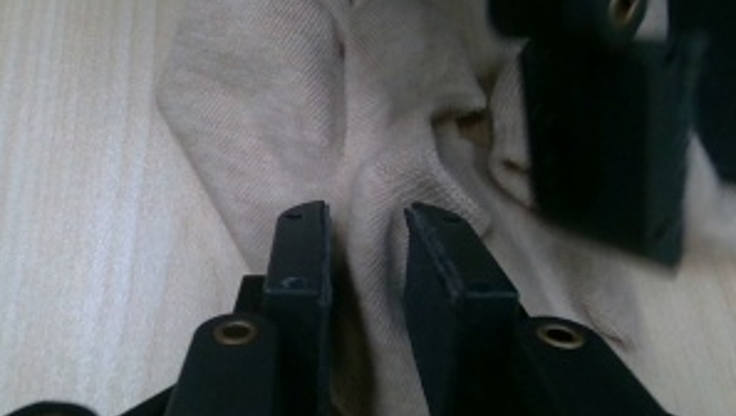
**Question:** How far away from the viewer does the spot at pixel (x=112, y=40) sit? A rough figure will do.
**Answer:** Roughly 13 centimeters.

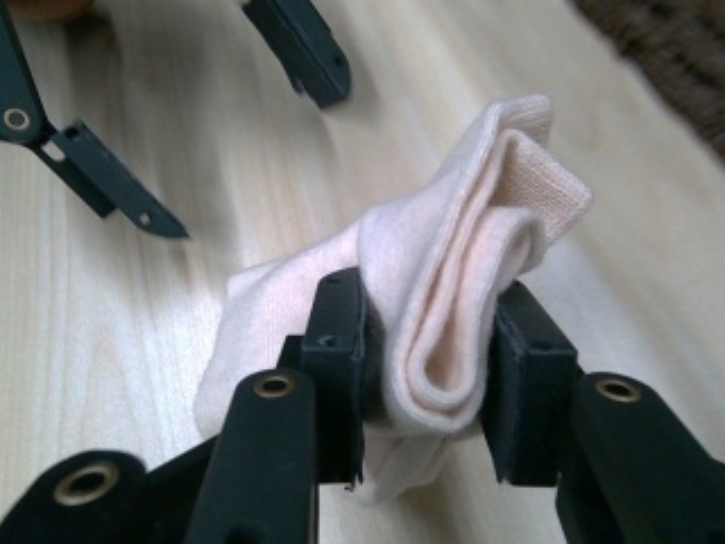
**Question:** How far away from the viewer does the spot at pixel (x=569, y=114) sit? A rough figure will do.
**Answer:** Roughly 17 centimeters.

